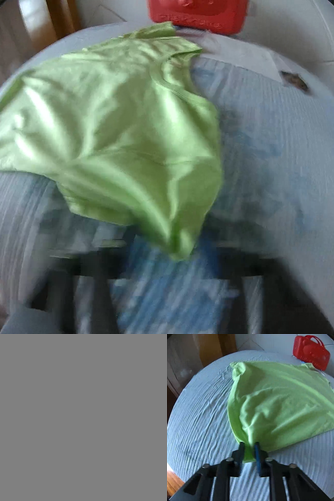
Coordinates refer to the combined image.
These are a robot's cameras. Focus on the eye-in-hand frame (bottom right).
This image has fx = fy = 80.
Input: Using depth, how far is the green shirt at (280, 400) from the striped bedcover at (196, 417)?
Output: Just about 0.215m.
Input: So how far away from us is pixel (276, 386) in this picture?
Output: About 0.197m from the camera.
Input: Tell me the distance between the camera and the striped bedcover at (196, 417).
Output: The depth is 0.179m.
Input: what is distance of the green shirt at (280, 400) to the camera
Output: About 0.169m.
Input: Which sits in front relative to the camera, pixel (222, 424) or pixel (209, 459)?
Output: Pixel (209, 459), by the look of it.
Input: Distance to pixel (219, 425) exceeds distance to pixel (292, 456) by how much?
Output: Pixel (219, 425) sits 0.041m further back.
